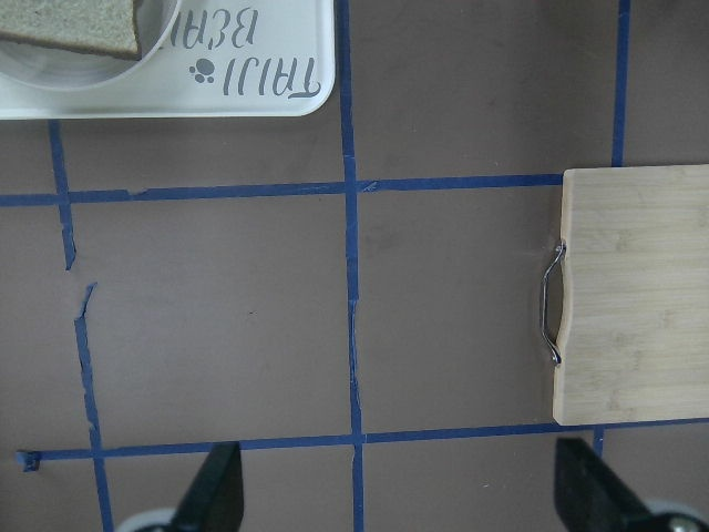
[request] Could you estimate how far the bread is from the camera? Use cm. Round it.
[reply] Maybe 37 centimeters.
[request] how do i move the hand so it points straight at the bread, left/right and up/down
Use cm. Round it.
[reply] That's 21 centimeters to the left and 21 centimeters up.
